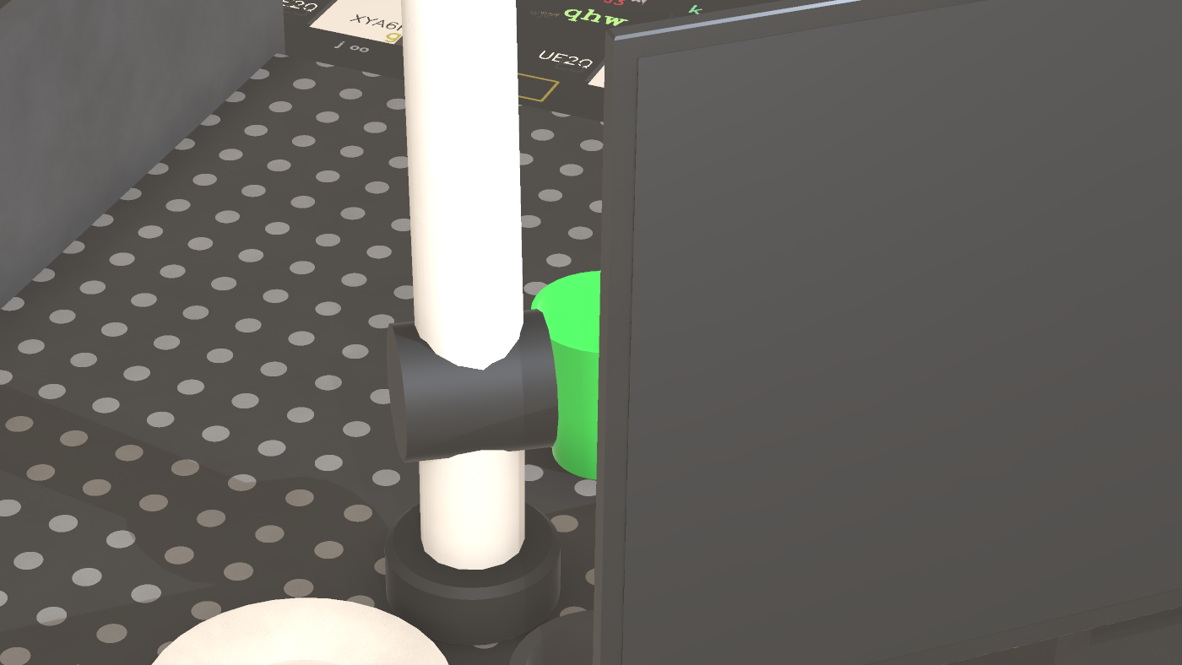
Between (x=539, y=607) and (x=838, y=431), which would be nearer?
(x=838, y=431)

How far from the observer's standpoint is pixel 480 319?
1293 mm

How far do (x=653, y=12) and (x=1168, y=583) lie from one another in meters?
2.69

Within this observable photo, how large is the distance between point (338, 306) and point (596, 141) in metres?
0.24

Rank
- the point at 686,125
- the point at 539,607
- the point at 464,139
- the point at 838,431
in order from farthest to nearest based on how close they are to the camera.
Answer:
the point at 539,607, the point at 464,139, the point at 838,431, the point at 686,125

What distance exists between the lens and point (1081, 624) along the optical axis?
1207mm

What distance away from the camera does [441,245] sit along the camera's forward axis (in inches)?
50.36

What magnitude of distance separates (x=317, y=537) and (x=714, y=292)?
1.495ft

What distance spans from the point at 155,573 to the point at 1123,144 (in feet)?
1.87

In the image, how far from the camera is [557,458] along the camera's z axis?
1494 millimetres

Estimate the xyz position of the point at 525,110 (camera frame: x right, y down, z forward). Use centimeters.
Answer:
(-4.1, -14.1, 181.4)

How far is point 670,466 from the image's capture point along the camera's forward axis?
1.08 meters

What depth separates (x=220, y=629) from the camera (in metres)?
1.36

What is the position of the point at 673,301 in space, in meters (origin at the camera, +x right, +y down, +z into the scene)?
(0.030, -0.011, 1.035)

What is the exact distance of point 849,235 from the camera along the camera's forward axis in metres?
1.05

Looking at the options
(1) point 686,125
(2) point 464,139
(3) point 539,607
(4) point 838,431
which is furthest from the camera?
(3) point 539,607

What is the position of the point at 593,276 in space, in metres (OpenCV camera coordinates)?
(0.002, -0.029, 1.489)

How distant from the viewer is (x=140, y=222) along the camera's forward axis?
1.69m

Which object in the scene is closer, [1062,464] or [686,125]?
[686,125]

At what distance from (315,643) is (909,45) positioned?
0.49 metres

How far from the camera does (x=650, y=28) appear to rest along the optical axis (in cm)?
97.3

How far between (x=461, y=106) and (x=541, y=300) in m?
0.24
